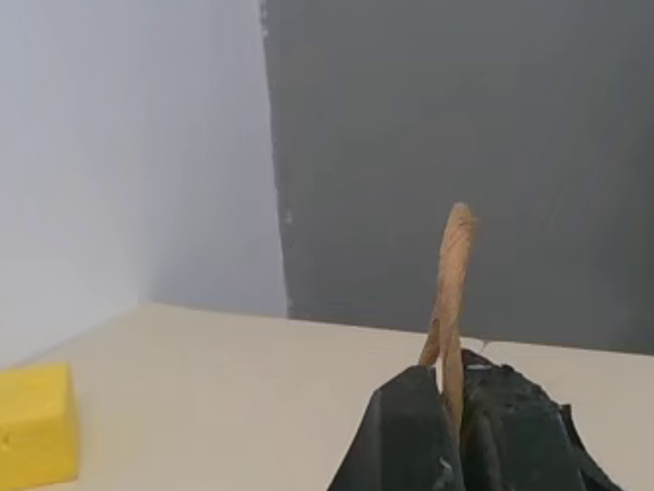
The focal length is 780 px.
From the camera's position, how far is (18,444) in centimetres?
52.9

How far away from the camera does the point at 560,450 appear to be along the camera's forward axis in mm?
69

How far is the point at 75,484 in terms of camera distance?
20.59 inches

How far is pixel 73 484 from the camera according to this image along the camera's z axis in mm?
523

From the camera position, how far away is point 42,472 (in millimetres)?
530

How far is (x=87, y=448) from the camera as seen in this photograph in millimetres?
570
